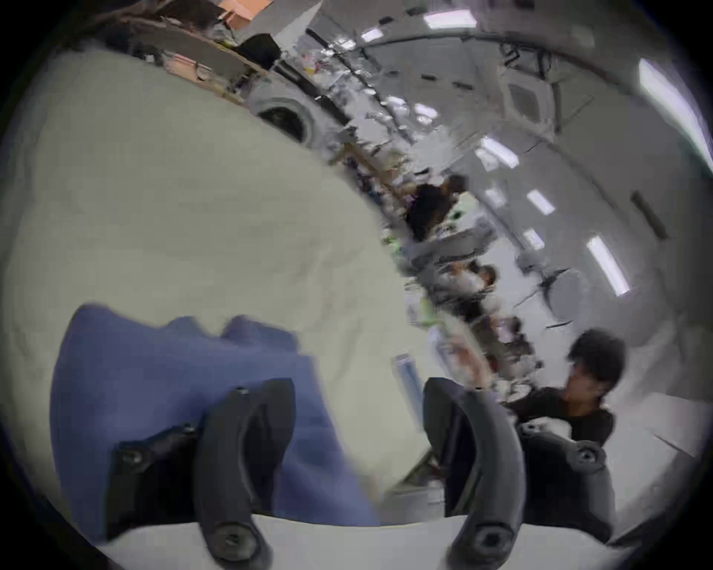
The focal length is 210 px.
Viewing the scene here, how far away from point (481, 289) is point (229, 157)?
2.233 metres

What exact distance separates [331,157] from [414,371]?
4.463 feet

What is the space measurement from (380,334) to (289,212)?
0.914ft

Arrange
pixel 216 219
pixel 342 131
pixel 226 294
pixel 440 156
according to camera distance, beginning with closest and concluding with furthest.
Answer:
1. pixel 226 294
2. pixel 216 219
3. pixel 342 131
4. pixel 440 156

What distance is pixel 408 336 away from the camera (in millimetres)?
475

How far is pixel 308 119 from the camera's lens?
0.939 metres

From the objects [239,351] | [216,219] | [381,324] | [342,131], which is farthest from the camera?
[342,131]

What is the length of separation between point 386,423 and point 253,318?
8.77 inches

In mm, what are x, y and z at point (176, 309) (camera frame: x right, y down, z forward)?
(-143, 19, 127)

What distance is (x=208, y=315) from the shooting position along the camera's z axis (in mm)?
151

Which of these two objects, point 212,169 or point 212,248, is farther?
point 212,169

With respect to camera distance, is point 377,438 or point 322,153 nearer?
point 377,438

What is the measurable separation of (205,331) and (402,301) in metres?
0.498

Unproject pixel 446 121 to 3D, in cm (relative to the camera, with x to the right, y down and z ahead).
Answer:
(289.8, -528.1, 506.8)

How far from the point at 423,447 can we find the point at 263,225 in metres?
0.440

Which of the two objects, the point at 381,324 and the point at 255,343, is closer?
the point at 255,343

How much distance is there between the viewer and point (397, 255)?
892mm

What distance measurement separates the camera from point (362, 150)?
1.207 m

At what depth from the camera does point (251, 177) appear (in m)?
0.326

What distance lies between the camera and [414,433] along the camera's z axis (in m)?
0.285

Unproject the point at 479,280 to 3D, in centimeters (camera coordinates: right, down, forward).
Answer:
(126.3, -5.1, 194.0)

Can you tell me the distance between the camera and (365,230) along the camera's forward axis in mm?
709

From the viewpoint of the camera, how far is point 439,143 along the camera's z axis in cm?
525.1
